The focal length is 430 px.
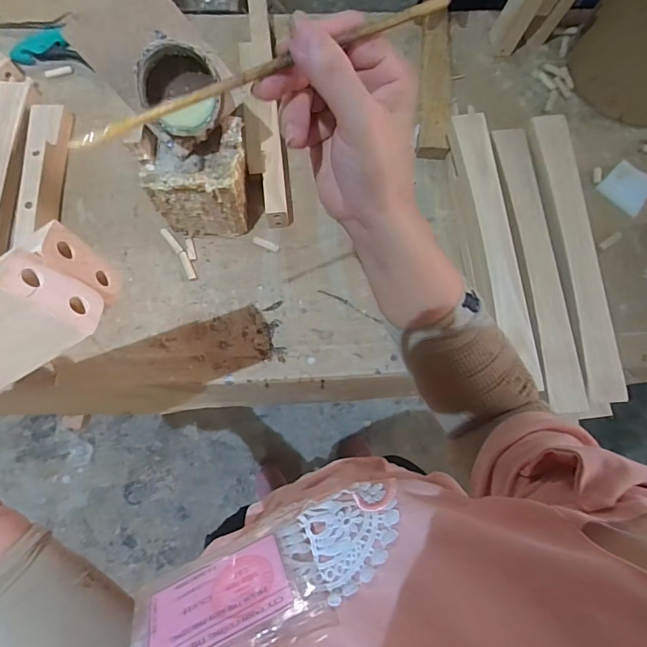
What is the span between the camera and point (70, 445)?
4.362 feet

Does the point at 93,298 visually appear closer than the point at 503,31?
Yes

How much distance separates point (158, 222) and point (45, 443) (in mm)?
1076

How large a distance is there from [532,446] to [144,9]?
0.55m

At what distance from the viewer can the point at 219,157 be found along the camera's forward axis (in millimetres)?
506

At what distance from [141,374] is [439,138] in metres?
0.55

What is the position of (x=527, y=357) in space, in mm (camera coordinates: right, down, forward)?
(242, 40, 510)

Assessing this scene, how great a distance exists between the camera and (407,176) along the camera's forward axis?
242 mm

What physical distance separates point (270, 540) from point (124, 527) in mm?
1253

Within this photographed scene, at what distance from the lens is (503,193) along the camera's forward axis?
0.56 m

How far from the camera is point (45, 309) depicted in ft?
0.67

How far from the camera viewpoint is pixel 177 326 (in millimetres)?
581

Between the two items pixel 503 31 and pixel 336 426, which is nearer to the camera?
pixel 503 31

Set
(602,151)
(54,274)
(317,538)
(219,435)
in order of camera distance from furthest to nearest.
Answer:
(219,435)
(602,151)
(317,538)
(54,274)

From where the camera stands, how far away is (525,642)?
17.5 cm

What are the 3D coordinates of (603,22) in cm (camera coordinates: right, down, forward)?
(41.0, -44.1, 63.0)

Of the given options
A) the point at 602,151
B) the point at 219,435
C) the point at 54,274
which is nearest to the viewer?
the point at 54,274

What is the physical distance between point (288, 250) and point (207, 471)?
971 mm

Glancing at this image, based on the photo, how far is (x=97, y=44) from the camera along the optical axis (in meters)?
0.46

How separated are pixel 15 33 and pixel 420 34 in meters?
0.67

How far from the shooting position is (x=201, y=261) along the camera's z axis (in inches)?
23.95

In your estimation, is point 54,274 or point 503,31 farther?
point 503,31

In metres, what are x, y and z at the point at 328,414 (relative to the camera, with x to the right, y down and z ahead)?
(0.017, 0.289, 1.367)
